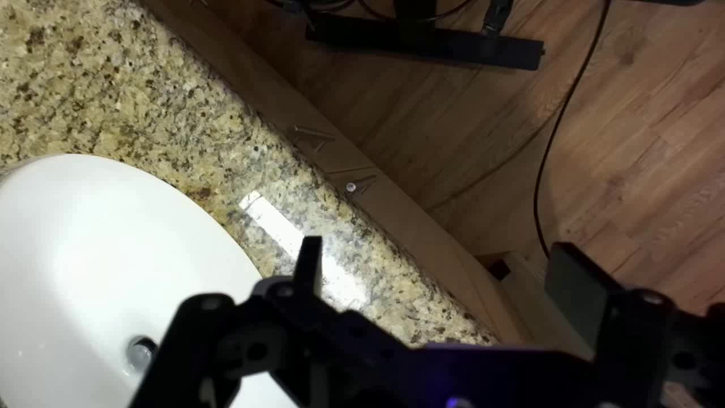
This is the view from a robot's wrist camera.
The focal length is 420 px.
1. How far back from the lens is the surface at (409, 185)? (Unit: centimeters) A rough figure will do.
Around 125 cm
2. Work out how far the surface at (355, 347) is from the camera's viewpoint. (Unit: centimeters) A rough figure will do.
Around 9 cm
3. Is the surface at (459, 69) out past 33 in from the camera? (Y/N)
Y
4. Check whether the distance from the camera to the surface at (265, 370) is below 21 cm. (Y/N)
Y
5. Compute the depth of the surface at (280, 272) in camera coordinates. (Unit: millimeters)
Around 377 mm
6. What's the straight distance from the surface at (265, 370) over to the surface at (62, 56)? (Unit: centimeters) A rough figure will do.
Around 41 cm
